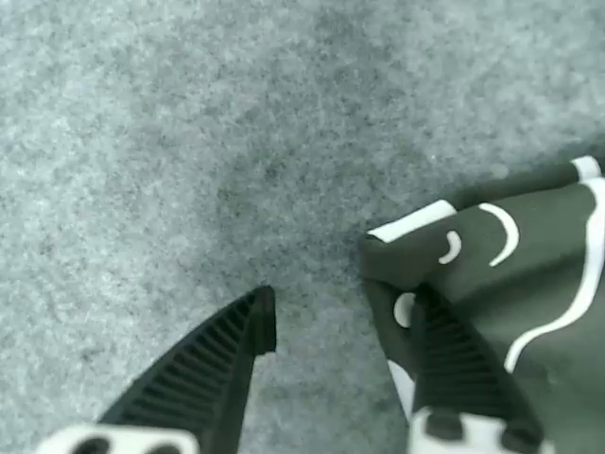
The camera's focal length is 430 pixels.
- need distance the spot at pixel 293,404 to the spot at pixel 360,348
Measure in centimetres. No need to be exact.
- 3 cm
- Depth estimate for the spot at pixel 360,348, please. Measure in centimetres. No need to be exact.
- 13 cm
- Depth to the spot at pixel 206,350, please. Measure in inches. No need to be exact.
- 4 in
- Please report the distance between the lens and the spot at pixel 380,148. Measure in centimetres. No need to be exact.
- 12 cm
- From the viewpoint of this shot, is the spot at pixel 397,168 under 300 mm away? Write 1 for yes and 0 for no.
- 1
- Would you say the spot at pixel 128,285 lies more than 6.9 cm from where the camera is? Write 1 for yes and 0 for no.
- 1
